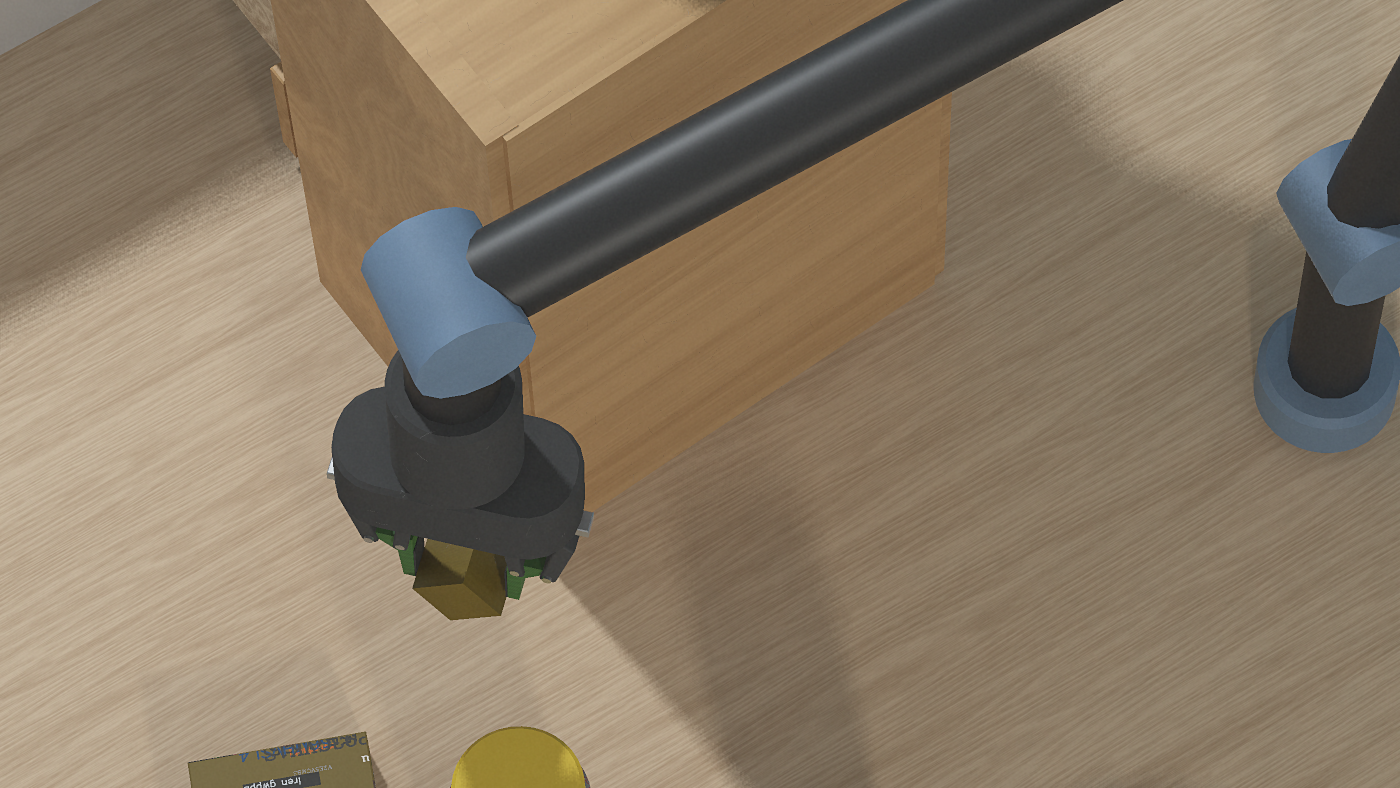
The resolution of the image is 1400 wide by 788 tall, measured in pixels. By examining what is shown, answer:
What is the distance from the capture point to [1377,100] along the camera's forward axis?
99.80 inches

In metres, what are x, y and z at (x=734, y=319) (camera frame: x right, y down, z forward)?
(0.017, -0.037, 2.684)

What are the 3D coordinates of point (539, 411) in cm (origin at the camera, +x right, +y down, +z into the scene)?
(-7.7, 0.8, 262.1)

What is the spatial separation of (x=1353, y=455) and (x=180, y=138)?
632 millimetres

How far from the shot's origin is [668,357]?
2.669 m

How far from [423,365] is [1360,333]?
600 mm

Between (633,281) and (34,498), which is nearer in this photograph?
(633,281)

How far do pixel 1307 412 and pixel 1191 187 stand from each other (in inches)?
6.30

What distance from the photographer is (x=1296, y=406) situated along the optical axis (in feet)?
8.979

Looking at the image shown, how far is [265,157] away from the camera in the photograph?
9.357 feet

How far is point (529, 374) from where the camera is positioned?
2585 millimetres

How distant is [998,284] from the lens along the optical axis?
110.64 inches

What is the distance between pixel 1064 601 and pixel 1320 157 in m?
0.276

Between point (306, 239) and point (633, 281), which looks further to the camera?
point (306, 239)

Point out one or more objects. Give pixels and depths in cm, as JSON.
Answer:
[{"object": "block", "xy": [461, 581], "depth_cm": 249.9}]

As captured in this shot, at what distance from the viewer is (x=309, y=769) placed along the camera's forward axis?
104.98 inches

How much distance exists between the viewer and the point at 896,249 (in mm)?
2745

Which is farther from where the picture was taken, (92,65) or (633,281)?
(92,65)
